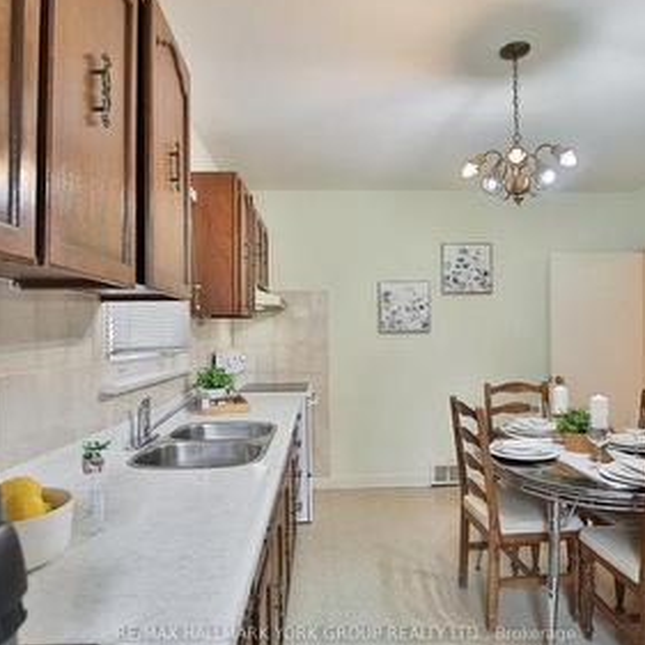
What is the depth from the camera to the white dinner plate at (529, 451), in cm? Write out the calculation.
Opposite edges: (489, 451), (560, 451)
Actual size parallel to the image plane ≈ 30.1 cm
Size in pixels = 560 − 489 = 71 px
Focal length ≈ 520 px
Distance from the camera = focal length × actual size ÷ size in pixels = 520 × 30.1 ÷ 71 = 220.5 cm
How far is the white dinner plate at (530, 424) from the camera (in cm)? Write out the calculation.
Opposite edges: (501, 424), (555, 427)
Actual size parallel to the image plane ≈ 28.3 cm
Size in pixels = √((555 − 501)² + (427 − 424)²) = 54 px
Distance from the camera = focal length × actual size ÷ size in pixels = 520 × 28.3 ÷ 54 = 272.5 cm
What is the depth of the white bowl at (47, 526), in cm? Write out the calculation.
Opposite edges: (73, 499), (22, 554)
Actual size parallel to the image plane ≈ 13.4 cm
Size in pixels = √((73 − 22)² + (554 − 499)²) = 75 px
Distance from the camera = focal length × actual size ÷ size in pixels = 520 × 13.4 ÷ 75 = 92.9 cm
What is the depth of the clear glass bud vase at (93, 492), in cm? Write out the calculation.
Opposite edges: (95, 438), (91, 535)
Actual size parallel to the image plane ≈ 21.5 cm
Size in pixels = √((95 − 91)² + (535 − 438)²) = 97 px
Distance from the camera = focal length × actual size ÷ size in pixels = 520 × 21.5 ÷ 97 = 115.3 cm
